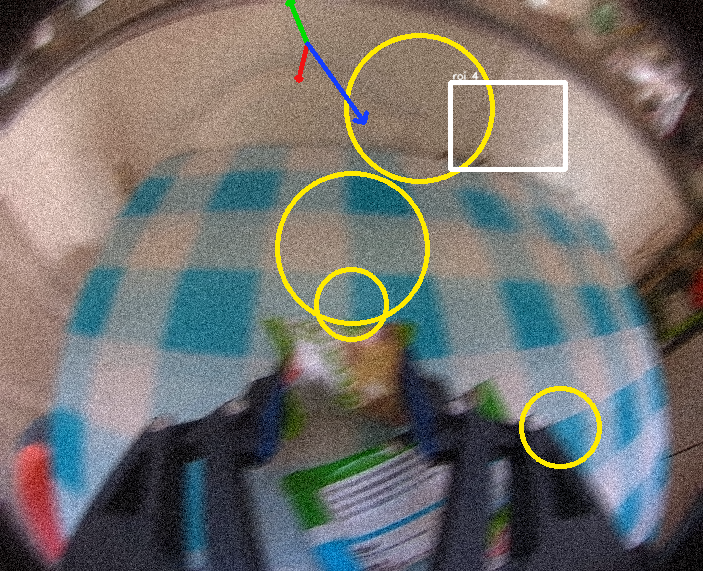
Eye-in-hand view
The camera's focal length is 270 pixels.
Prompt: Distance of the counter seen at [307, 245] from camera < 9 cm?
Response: No

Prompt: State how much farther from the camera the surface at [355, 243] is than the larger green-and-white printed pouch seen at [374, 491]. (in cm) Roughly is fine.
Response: Roughly 9 cm

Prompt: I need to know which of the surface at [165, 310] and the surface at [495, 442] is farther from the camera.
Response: The surface at [165, 310]

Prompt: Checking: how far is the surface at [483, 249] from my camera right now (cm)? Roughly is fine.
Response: Roughly 20 cm

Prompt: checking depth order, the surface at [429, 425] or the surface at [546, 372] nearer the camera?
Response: The surface at [429, 425]

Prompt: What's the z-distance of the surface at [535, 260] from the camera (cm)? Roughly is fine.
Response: Roughly 20 cm

